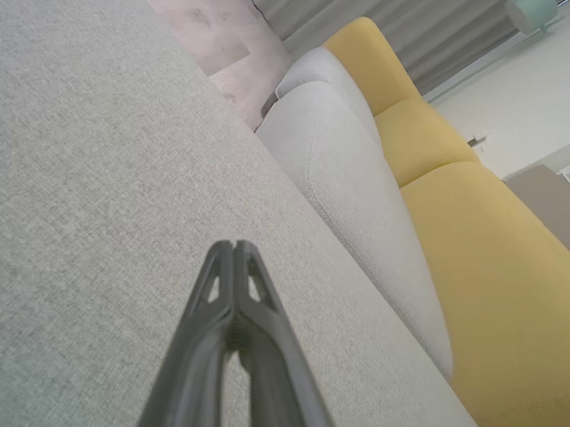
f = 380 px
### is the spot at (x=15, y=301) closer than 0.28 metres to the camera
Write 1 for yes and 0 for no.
1

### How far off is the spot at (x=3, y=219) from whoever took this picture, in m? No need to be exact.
0.13 metres

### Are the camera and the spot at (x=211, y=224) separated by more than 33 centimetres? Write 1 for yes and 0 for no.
0

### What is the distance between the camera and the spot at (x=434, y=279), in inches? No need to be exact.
47 inches

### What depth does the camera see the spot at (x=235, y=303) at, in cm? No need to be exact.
8 centimetres

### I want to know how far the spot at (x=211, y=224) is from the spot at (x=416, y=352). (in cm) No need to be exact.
36 centimetres

